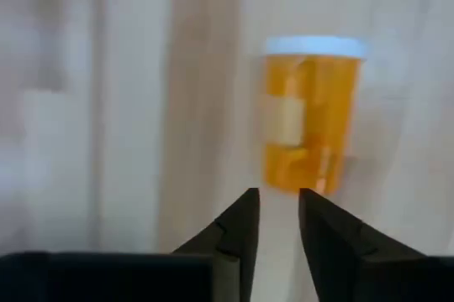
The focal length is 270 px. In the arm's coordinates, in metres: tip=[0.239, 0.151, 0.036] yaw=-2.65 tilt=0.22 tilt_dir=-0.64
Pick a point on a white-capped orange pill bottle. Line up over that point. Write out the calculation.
White-capped orange pill bottle: pixel (308, 126)
Where the gripper would land: (279, 181)
Offset right in the picture ~ 0.012 m
Offset up in the picture ~ 0.027 m
Picture right, in the arm's axes = (cos(yaw), sin(yaw)) = (cos(-2.65), sin(-2.65)) = (-0.882, -0.472)
Picture up, in the arm's axes = (-sin(yaw), cos(yaw)) = (0.472, -0.882)
Move = offset right * picture right + offset up * picture up = 0.012 * (-0.882, -0.472) + 0.027 * (0.472, -0.882) = (0.002, -0.029) m
Target = tip + move = (0.239, 0.151) + (0.002, -0.029) = (0.241, 0.122) m
Distance to move = sqrt(0.002**2 + (-0.029)**2) = 0.029 m
Lined up to begin with (within 0.02 m)? 0.029 >= 0.02, so no
